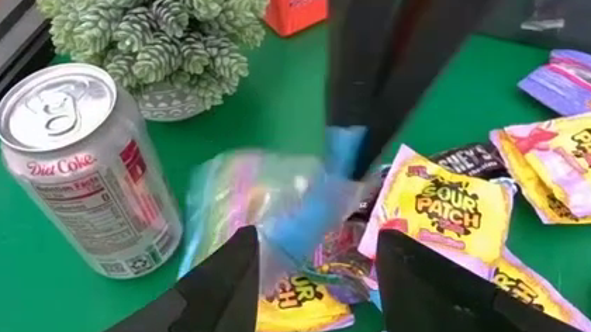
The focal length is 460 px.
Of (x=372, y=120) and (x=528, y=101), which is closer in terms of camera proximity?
(x=372, y=120)

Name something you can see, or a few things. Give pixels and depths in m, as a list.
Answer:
- plant ball (159, 9): 0.257 m

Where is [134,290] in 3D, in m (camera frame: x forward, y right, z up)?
(0.271, -0.099, -0.076)

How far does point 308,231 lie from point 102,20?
8.15 inches

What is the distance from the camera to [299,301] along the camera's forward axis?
0.253 metres

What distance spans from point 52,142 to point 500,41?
369mm

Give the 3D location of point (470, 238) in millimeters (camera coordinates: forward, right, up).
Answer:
(260, 97, -40)

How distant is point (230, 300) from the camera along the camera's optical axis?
0.226ft

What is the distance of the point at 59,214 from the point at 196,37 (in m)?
0.129

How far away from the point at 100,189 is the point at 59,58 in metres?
0.264

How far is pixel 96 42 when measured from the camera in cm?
25.1

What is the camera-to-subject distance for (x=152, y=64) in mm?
247

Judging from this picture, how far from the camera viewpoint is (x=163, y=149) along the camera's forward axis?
337mm

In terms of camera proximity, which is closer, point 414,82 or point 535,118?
point 414,82

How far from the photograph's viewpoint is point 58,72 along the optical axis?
0.682ft

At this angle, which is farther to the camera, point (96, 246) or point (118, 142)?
point (96, 246)

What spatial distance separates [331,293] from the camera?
0.260m

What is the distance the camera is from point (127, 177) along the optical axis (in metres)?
0.208
